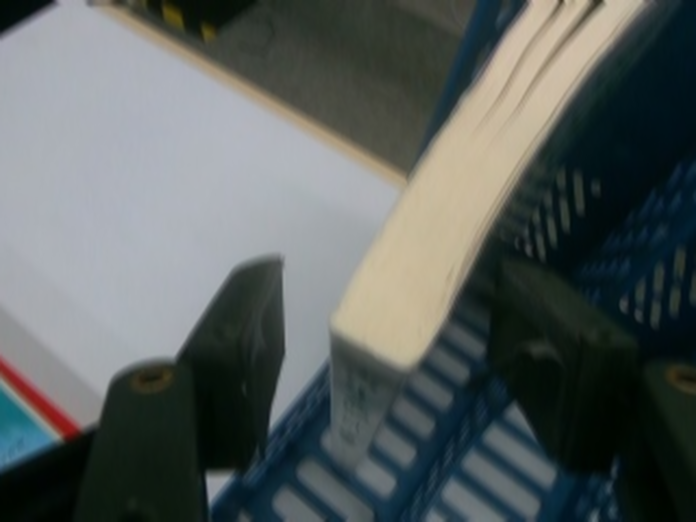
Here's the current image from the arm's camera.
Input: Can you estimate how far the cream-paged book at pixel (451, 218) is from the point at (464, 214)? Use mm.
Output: 3
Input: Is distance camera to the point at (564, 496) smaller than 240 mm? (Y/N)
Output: N.
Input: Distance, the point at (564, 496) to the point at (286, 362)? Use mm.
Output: 206
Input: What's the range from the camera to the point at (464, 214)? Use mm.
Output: 104
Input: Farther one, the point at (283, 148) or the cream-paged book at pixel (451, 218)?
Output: point at (283, 148)
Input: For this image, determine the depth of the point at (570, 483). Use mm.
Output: 309
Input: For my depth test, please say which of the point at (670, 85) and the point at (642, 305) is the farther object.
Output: point at (642, 305)
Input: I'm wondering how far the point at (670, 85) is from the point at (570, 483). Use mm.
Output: 247
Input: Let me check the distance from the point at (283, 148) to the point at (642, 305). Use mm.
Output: 310
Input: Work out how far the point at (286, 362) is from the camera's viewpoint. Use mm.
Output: 346
